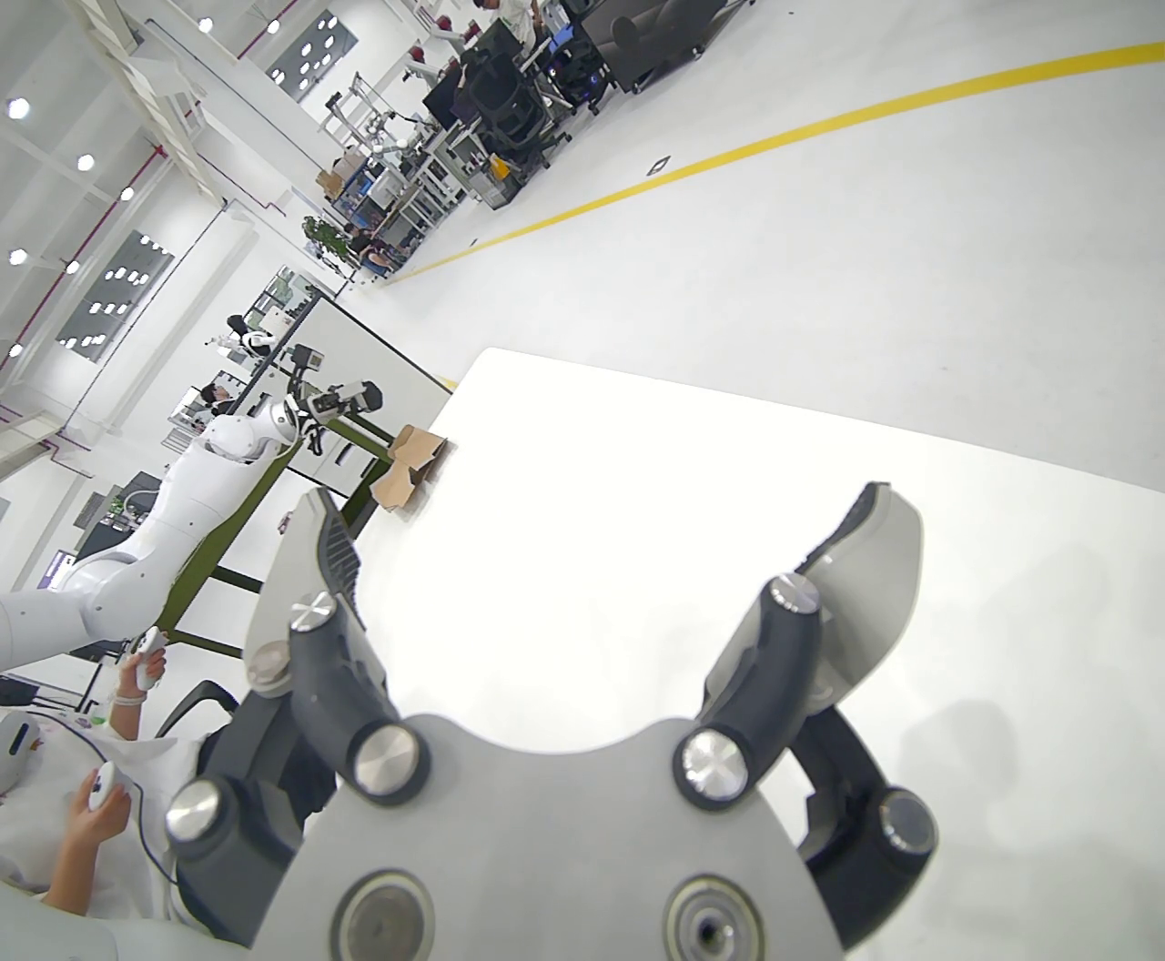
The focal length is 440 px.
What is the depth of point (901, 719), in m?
0.200
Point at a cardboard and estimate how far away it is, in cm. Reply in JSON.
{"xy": [414, 449], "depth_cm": 74.3}
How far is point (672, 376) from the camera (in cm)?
143.4
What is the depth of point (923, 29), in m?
1.462
